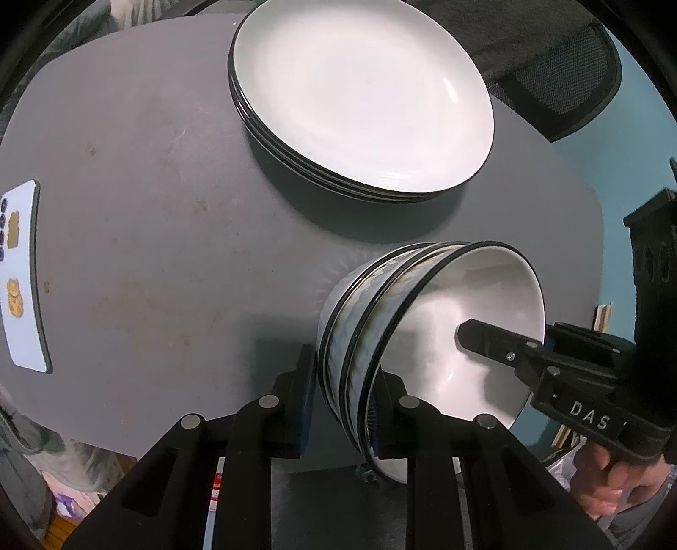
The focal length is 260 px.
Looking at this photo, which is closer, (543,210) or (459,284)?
(459,284)

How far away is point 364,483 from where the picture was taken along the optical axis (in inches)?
7.47

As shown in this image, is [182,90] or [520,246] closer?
[182,90]

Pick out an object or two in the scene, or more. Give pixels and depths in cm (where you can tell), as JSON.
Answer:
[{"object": "black mesh chair", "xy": [563, 85]}, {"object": "white phone", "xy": [23, 275]}, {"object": "grey table", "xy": [148, 212], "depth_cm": 11.9}]

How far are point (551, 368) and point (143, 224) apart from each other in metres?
0.227

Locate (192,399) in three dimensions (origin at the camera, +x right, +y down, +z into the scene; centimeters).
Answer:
(-9.6, 7.6, 13.9)

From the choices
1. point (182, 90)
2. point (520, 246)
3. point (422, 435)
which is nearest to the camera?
point (422, 435)

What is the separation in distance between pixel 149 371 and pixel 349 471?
0.581 ft

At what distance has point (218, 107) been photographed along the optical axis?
122mm

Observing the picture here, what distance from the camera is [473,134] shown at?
0.453 ft

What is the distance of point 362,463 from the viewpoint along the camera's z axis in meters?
0.185

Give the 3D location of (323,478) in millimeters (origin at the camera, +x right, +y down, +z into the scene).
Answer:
(-12, 165, 177)

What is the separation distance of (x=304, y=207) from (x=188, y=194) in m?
0.070

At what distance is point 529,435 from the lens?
0.965 feet

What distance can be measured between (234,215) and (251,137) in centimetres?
4.9

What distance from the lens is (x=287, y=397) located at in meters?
0.081

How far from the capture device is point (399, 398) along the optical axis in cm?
8.0

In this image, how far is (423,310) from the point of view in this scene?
0.481 feet
